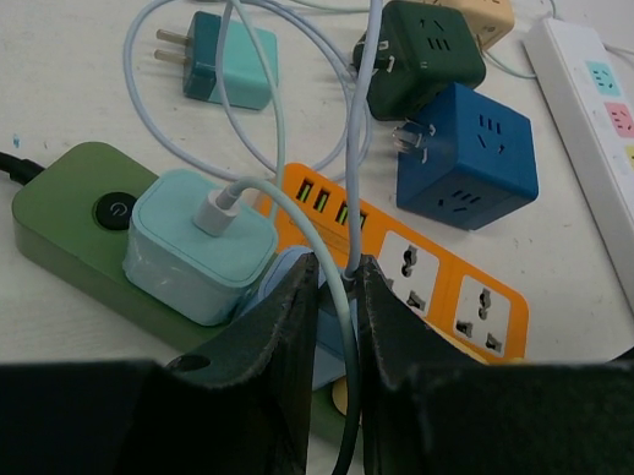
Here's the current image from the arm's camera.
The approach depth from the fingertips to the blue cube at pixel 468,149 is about 10.1 cm.
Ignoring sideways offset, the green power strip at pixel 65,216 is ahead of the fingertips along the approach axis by 2.7 cm.
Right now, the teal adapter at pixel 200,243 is 4.3 cm from the gripper tips.
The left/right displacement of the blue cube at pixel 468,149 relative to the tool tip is 6.3 cm to the right.
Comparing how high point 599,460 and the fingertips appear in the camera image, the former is lower.
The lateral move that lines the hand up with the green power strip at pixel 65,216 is 10.2 cm to the left.
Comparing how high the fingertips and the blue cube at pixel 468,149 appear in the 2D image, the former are lower.
